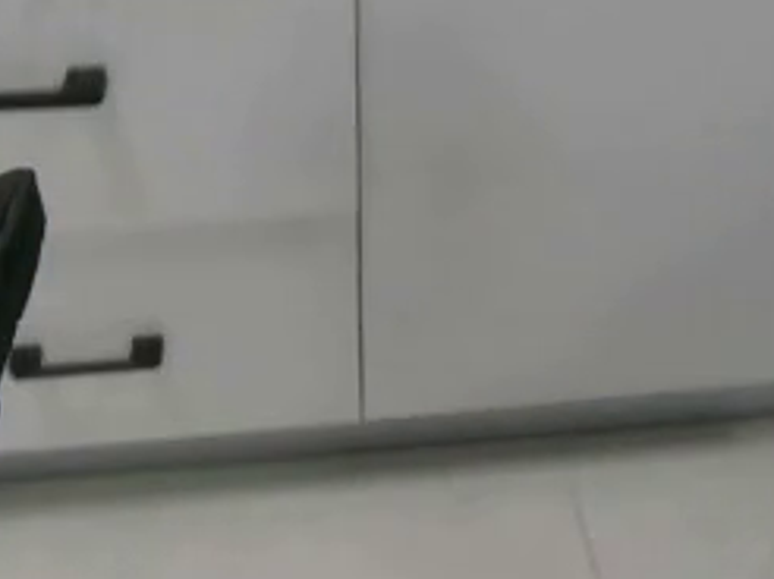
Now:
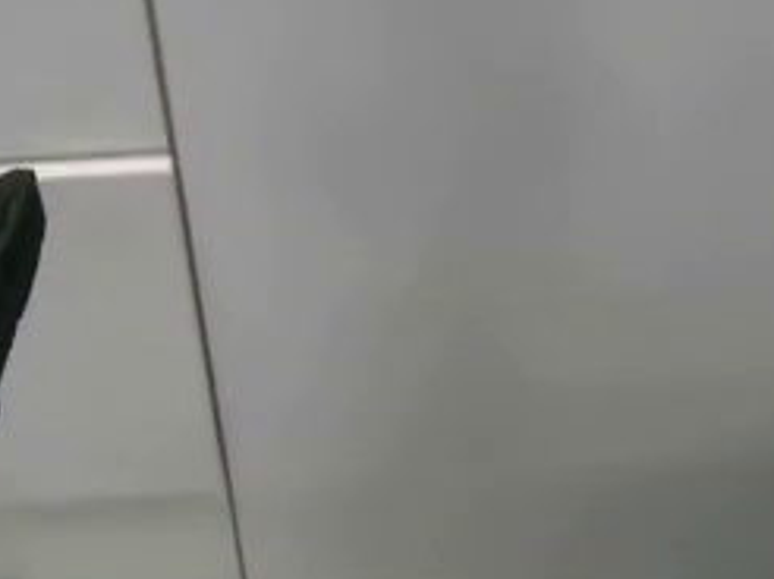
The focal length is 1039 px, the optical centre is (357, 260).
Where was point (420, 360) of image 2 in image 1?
[533, 76]
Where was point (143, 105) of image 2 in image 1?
out of view
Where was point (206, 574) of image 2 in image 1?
[328, 316]
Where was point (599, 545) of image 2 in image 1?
[671, 293]
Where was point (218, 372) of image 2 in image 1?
[364, 84]
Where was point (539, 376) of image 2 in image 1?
[632, 96]
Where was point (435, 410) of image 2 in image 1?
[542, 132]
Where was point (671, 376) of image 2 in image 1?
[743, 99]
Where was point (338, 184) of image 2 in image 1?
out of view
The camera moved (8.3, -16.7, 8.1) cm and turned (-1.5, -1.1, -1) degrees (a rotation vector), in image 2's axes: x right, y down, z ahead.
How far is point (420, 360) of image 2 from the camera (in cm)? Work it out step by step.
Match in image 1: (533, 76)
Lens distortion: small
Corrected for the turn = (533, 76) rotated by (1.5, 1.1, 1) degrees = (558, 50)
Shift in y = 50 - 360 = -310 px
Pixels from centre = 50 - 260 = -210 px
Depth = (focal length * move down - pixels from centre * move ahead) / shift = (1039 * (-16.7) - (-210) * 8.1) / (-310) = (-17351.3 - (-1701)) / (-310) = -15650.3 / (-310) = 50.5 cm
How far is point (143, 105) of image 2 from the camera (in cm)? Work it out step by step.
Match in image 1: out of view, so can't triangulate
Depth ~ 39.3 cm
